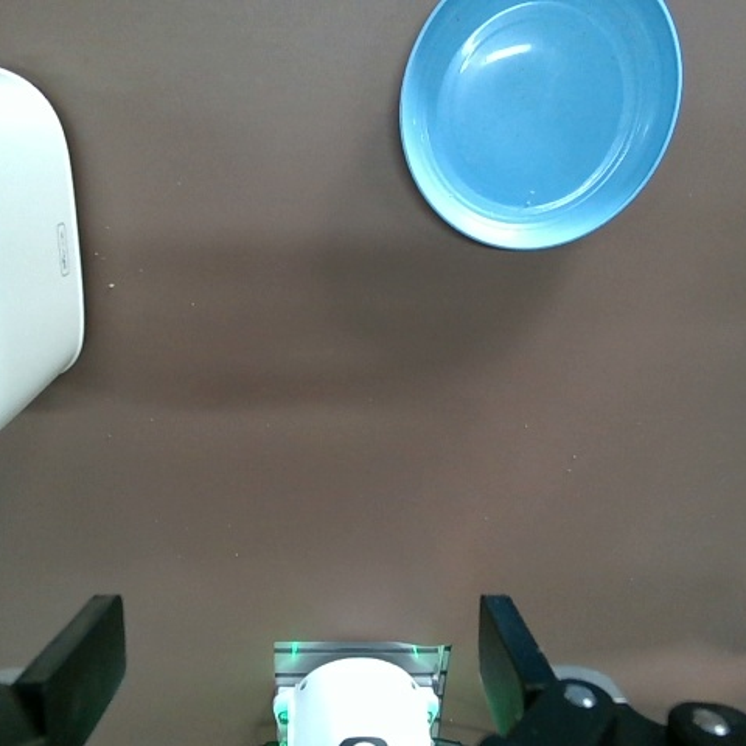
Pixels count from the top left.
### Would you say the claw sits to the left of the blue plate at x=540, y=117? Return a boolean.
true

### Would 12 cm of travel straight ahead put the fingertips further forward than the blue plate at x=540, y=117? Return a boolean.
false

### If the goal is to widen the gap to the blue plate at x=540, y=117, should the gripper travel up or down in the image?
down

